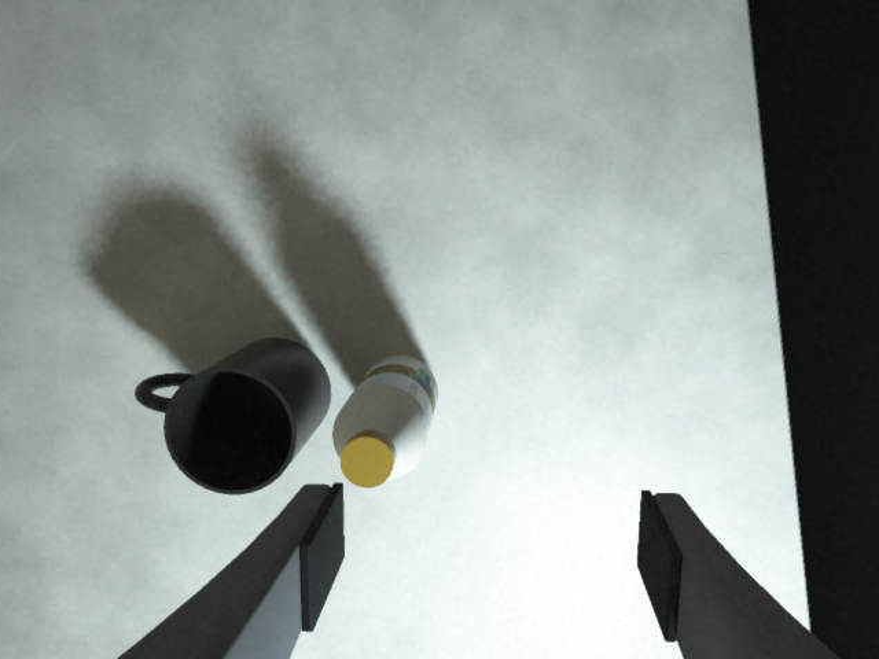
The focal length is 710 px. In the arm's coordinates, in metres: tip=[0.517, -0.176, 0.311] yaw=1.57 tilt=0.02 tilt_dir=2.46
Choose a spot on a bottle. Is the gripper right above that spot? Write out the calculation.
Bottle: at (386, 422)
Going straight down, the gripper lands at: (489, 297)
Offset right in the picture ≈ -0.060 m
Offset up in the picture ≈ -0.059 m
Picture right, in the arm's axes = (cos(yaw), sin(yaw)) = (cos(1.57), sin(1.57)) = (0.001, 1.000)
Picture up, in the arm's axes = (-sin(yaw), cos(yaw)) = (-1.000, 0.001)
Move = offset right * picture right + offset up * picture up = -0.060 * (0.001, 1.000) + (-0.059) * (-1.000, 0.001) = (0.059, -0.060) m
Target = tip + move = (0.517, -0.176) + (0.059, -0.060) = (0.576, -0.236) m
Distance to move = sqrt(0.059^2 + (-0.060)^2) = 0.084 m
Lined up (within 0.02 m)? 0.084 >= 0.02, so no
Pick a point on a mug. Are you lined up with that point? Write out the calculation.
Mug: at (242, 413)
Going straight down, the gripper lands at: (489, 297)
Offset right in the picture ≈ -0.188 m
Offset up in the picture ≈ -0.094 m
Picture right, in the arm's axes = (cos(yaw), sin(yaw)) = (cos(1.57), sin(1.57)) = (0.001, 1.000)
Picture up, in the arm's axes = (-sin(yaw), cos(yaw)) = (-1.000, 0.001)
Move = offset right * picture right + offset up * picture up = -0.188 * (0.001, 1.000) + (-0.094) * (-1.000, 0.001) = (0.094, -0.188) m
Target = tip + move = (0.517, -0.176) + (0.094, -0.188) = (0.611, -0.364) m
Distance to move = sqrt(0.094^2 + (-0.188)^2) = 0.210 m
Lined up (within 0.02 m)? 0.210 >= 0.02, so no
